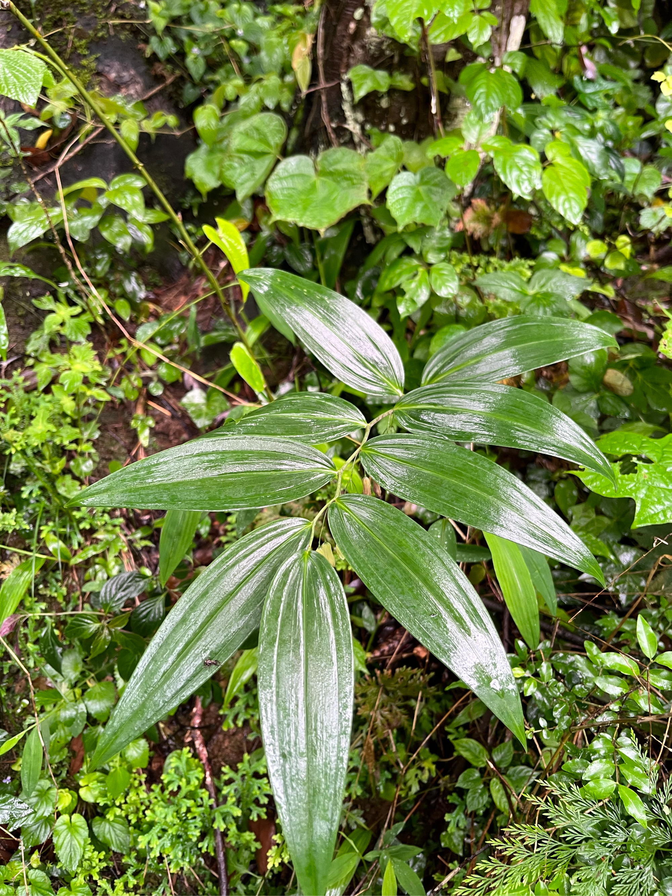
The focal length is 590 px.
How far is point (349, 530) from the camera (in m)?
0.303
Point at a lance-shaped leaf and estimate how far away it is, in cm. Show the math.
Location: (214, 477)
Opposite edges: (78, 493), (332, 464)
Size in the image = √((332 - 78)² + (493 - 464)²) = 256 px
True size ≈ 13.2 cm
Depth = focal length × true size / size in the image = 590 × 13.2 / 256 = 30.4 cm
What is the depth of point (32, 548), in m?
0.511
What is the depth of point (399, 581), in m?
0.280
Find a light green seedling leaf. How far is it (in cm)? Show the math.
Location: (516, 587)
Opposite edges: (498, 536), (536, 648)
Size in the image = √((536 - 498)² + (648 - 536)²) = 118 px
True size ≈ 7.4 cm
Depth = focal length × true size / size in the image = 590 × 7.4 / 118 = 37.0 cm
